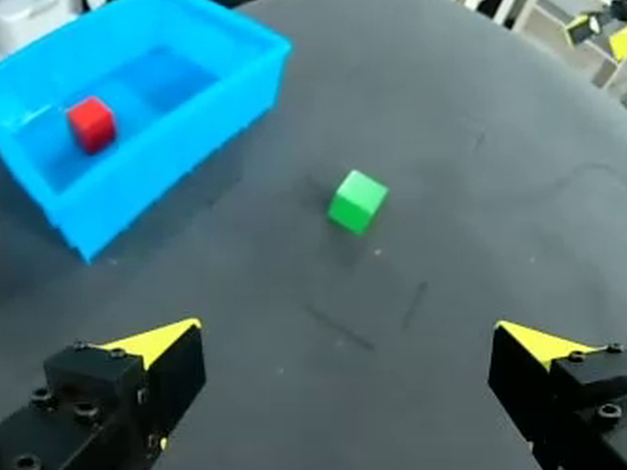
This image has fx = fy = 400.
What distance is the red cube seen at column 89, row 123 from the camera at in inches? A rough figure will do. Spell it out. Ten inches
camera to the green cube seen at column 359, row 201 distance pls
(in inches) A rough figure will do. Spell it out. Eleven inches
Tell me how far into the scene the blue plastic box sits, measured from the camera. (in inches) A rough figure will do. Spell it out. Ten inches
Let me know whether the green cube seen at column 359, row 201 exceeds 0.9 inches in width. Yes
